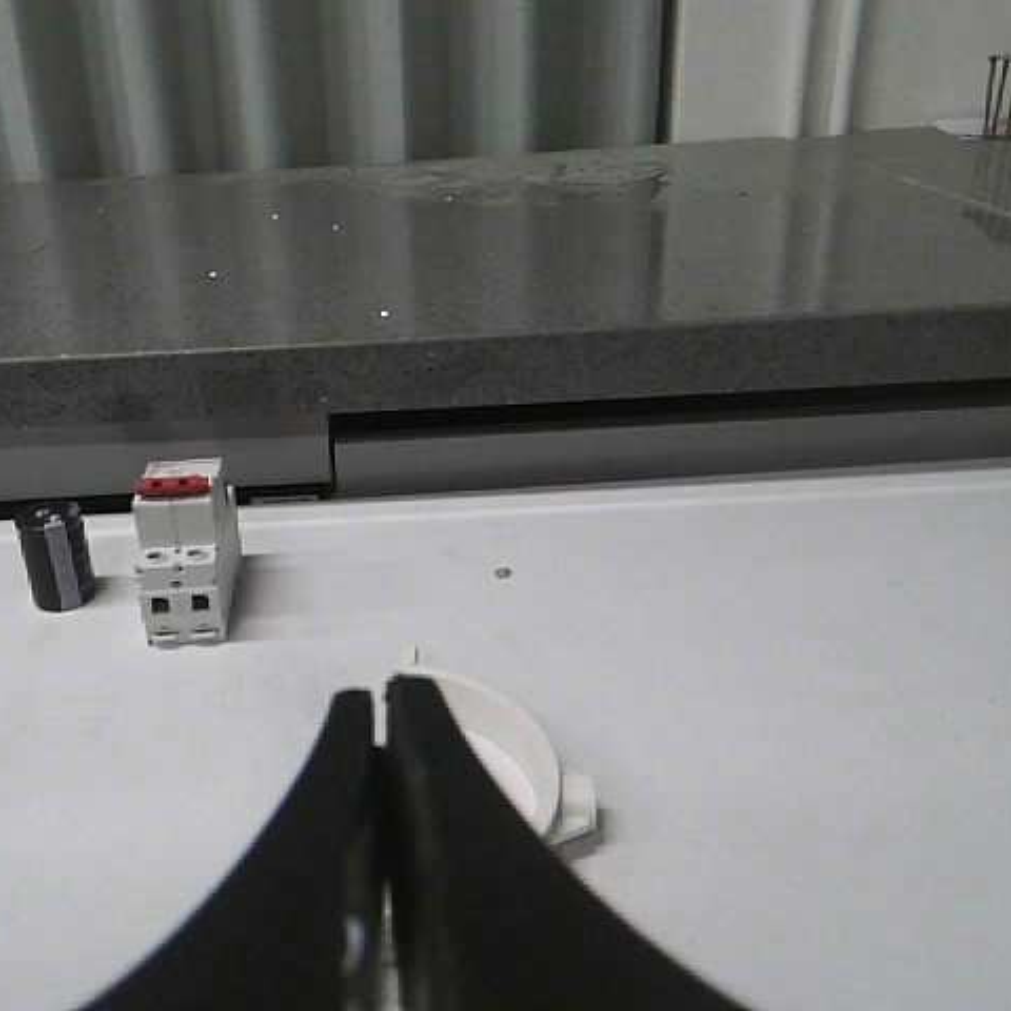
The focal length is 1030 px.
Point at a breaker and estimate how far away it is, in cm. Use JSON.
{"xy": [182, 496], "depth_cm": 44.8}
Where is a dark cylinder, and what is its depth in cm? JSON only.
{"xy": [51, 531], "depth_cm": 47.2}
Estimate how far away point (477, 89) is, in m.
1.053
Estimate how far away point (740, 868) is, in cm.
33.2
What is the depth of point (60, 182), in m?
1.046
